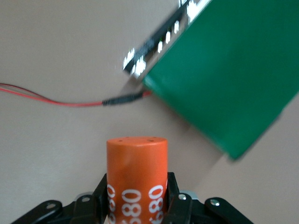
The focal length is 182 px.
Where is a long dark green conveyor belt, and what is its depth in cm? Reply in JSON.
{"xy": [233, 65], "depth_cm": 20.3}
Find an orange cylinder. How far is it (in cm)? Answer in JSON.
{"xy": [136, 163], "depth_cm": 11.9}
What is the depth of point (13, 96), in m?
0.267
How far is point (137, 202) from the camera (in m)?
0.119
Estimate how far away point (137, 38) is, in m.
0.263
